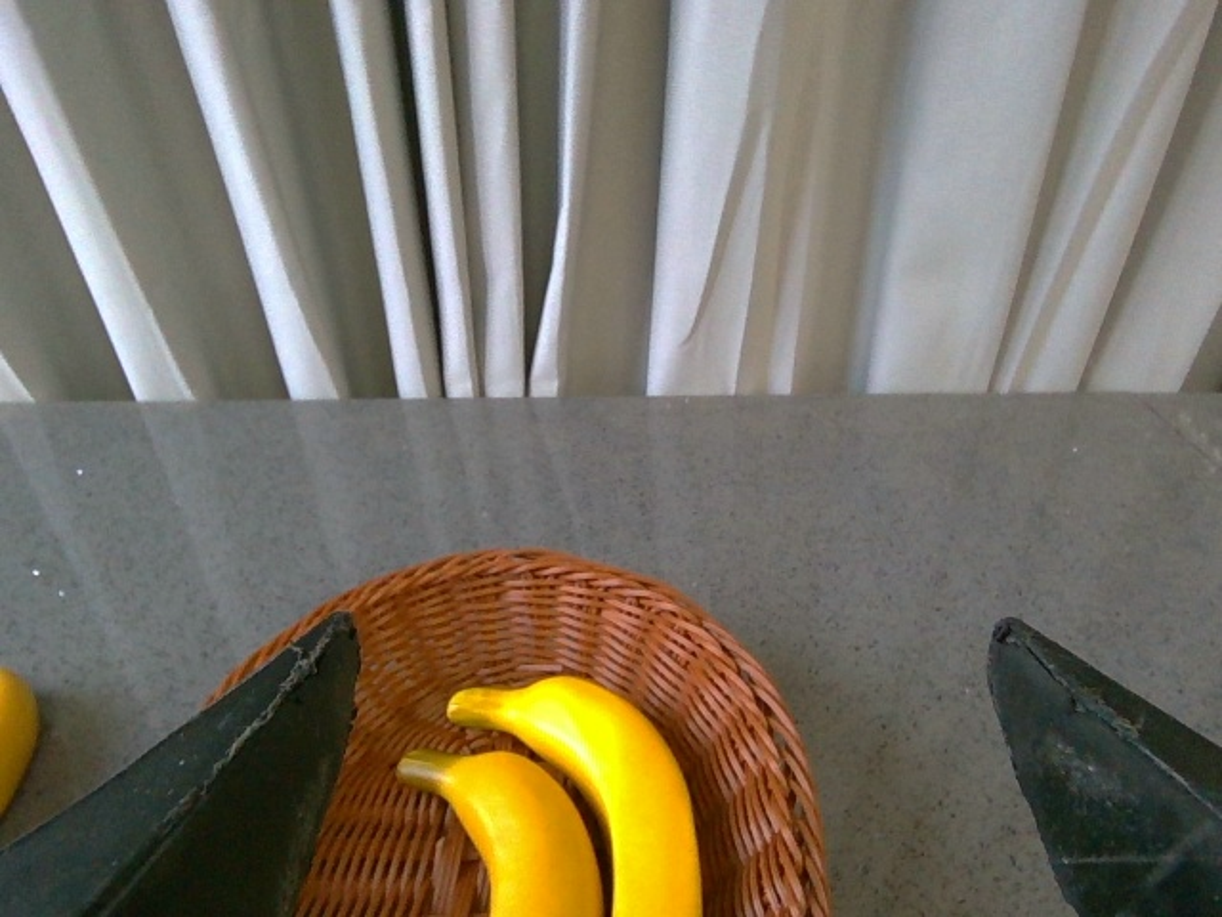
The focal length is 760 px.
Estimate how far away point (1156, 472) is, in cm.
54.0
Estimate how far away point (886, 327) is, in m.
0.61
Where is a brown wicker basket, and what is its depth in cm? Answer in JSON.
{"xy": [455, 621], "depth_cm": 36.9}
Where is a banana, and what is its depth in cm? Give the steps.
Location: (520, 816)
Opposite edges: (480, 851), (565, 793)
Size in pixels = sqrt((565 - 480)^2 + (851 - 793)^2) = 103 px
Actual size ≈ 3.8 cm
Distance from the camera = focal length * actual size / size in pixels = 760 * 3.8 / 103 = 28.0 cm
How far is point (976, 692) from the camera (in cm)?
37.9
